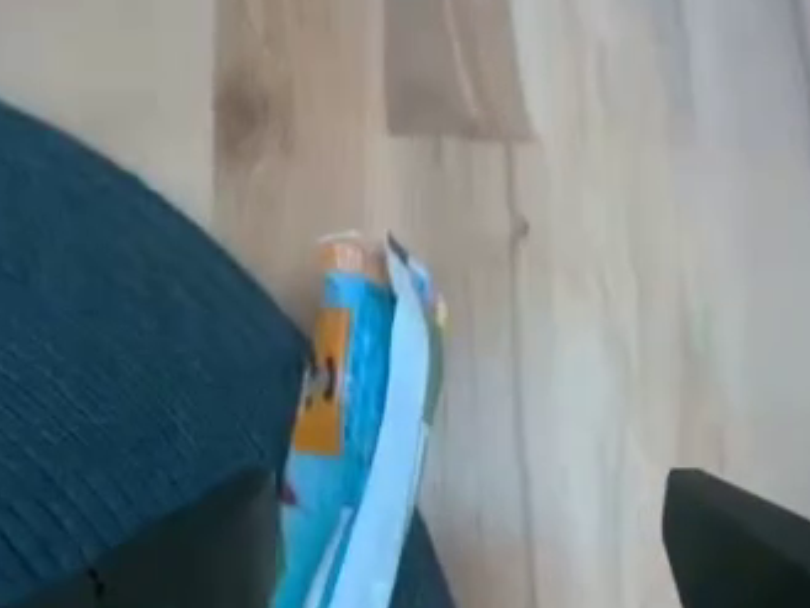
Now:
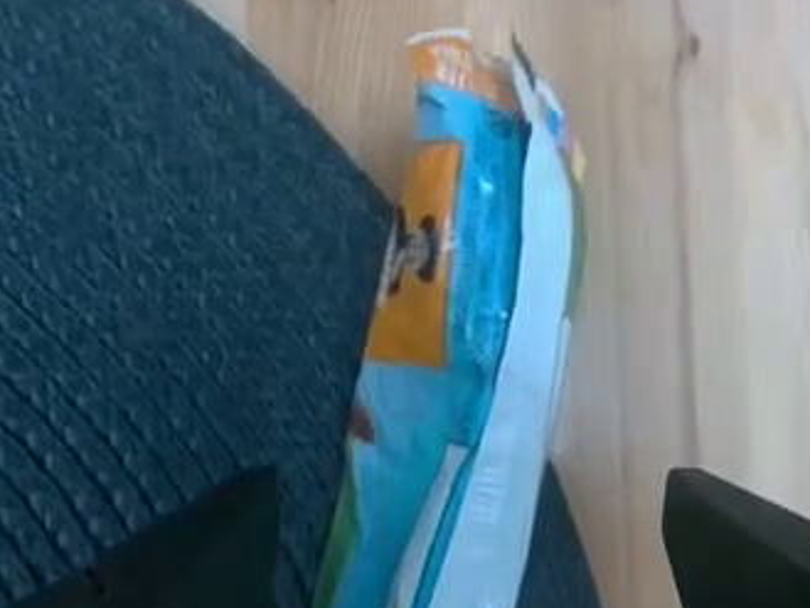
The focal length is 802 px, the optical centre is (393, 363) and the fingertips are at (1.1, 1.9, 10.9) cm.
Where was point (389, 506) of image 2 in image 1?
[304, 549]
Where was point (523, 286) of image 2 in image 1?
[389, 405]
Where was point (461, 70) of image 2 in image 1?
[353, 260]
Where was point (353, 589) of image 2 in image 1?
[281, 605]
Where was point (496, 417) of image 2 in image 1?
[372, 487]
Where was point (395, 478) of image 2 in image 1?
[308, 529]
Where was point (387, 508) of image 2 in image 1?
[303, 550]
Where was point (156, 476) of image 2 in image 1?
[142, 533]
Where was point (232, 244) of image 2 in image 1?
[199, 370]
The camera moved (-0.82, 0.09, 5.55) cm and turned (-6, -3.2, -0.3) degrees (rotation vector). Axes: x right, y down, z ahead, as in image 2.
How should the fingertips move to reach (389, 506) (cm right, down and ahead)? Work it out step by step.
In image 1: (304, 549)
Lens distortion: small
Without the rotation = (304, 549) rotated by (6, 3.2, 0.3) degrees = (350, 461)
Parallax in y = 461 - 506 = -45 px
Pixels from centre = 461 - 363 = 98 px
Depth = (focal length · move down - pixels from centre · move ahead) / parallax = (802 · 0.09 - 98 · 5.55) / (-45) = (72.18 - 543.9) / (-45) = -471.72 / (-45) = 10.5 cm
Right of the camera = (x - centre x) · depth / focal length = (389 - 393) · 10.5 / 802 = -0.1 cm
Down from the camera = (y - centre y) · depth / focal length = (506 - 363) · 10.5 / 802 = 1.9 cm
Offset = (right, down, depth) - fingertips = (-0.1, 1.9, 10.5) - (1.1, 1.9, 10.9) = (-1.2, 0.0, -0.4) cm
If I closed now, would that point be between the fingertips? yes
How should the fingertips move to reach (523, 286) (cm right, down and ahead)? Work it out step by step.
In image 1: (389, 405)
Lens distortion: small
Without the rotation = (389, 405) rotated by (6, 3.2, 0.3) degrees = (434, 321)
Parallax in x = 434 - 523 = -89 px
Pixels from centre = 434 - 393 = 41 px
Depth = (focal length · move right - pixels from centre · move ahead) / parallax = (802 · (-0.82) - 41 · 5.55) / (-89) = (-657.64 - 227.55) / (-89) = -885.19 / (-89) = 9.9 cm
Right of the camera = (x - centre x) · depth / focal length = (523 - 393) · 9.9 / 802 = 1.6 cm
Down from the camera = (y - centre y) · depth / focal length = (286 - 363) · 9.9 / 802 = -1.0 cm
Offset = (right, down, depth) - fingertips = (1.6, -1.0, 9.9) - (1.1, 1.9, 10.9) = (0.5, -2.9, -1.0) cm
If I closed now, would that point be between the fingertips? no
